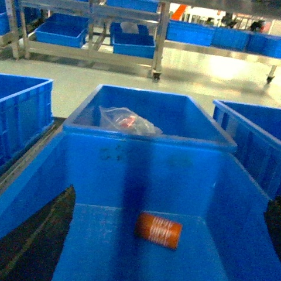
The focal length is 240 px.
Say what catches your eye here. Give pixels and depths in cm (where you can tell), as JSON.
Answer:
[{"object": "orange cap", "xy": [158, 230], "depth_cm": 40.3}, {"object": "clear plastic bag", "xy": [125, 122]}]

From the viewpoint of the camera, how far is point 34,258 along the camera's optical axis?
2.70 inches

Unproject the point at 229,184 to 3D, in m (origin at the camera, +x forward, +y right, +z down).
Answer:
(0.407, 0.155, 0.076)

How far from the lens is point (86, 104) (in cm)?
60.3

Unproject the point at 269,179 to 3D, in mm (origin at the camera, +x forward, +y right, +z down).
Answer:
(516, 286, 88)

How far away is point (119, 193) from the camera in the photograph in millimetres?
466

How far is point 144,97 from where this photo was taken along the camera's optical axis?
87.1 cm

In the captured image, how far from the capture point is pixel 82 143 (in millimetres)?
428

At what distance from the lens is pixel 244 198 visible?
0.354 m

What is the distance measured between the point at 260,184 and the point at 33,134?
2.169 ft

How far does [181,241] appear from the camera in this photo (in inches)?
16.72

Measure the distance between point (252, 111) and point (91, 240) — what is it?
76.4 centimetres

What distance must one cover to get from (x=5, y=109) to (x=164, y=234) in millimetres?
459

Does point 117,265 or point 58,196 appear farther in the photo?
point 117,265

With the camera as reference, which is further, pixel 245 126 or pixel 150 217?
pixel 245 126

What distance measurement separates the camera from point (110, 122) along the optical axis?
0.598 metres

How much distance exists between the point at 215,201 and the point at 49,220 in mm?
420

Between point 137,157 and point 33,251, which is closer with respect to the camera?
point 33,251
